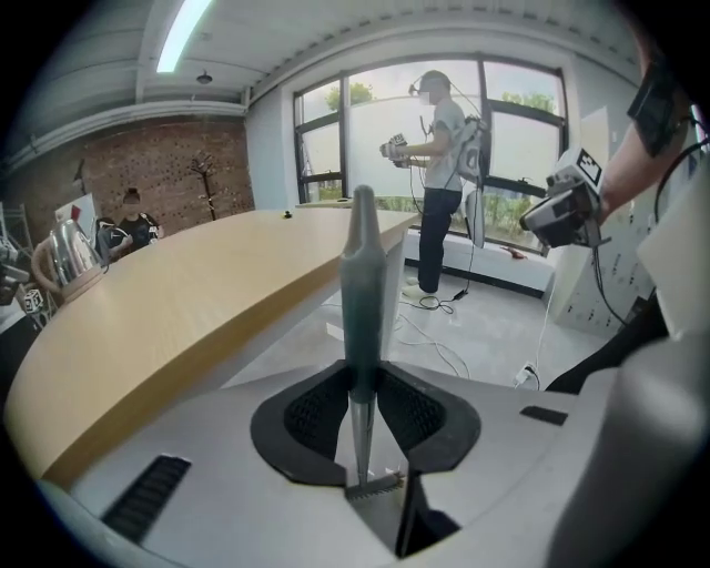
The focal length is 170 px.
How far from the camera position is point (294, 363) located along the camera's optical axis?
792mm

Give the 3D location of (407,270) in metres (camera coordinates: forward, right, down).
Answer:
(1.671, 0.518, -0.164)

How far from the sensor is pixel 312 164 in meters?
2.17

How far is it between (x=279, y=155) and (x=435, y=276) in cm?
271.4

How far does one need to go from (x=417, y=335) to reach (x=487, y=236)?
4.562 feet

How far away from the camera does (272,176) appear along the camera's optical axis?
7.391 ft

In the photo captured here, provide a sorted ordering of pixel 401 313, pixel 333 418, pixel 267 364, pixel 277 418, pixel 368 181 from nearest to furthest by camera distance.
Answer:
1. pixel 277 418
2. pixel 333 418
3. pixel 267 364
4. pixel 401 313
5. pixel 368 181

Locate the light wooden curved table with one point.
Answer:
[166,322]

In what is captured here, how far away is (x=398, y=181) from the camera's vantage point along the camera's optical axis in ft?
5.70

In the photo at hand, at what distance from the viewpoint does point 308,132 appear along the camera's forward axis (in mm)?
1918

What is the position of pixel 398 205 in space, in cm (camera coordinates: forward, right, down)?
(188.4, 50.5, -97.4)

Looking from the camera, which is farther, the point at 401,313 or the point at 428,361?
the point at 401,313

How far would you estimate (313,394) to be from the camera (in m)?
0.07

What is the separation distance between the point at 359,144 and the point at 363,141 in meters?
0.06

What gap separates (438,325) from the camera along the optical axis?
1009mm

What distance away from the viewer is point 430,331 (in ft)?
3.20

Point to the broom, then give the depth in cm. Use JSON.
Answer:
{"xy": [361, 279], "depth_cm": 7.4}

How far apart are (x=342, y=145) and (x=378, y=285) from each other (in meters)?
2.50

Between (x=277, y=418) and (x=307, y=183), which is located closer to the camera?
(x=277, y=418)
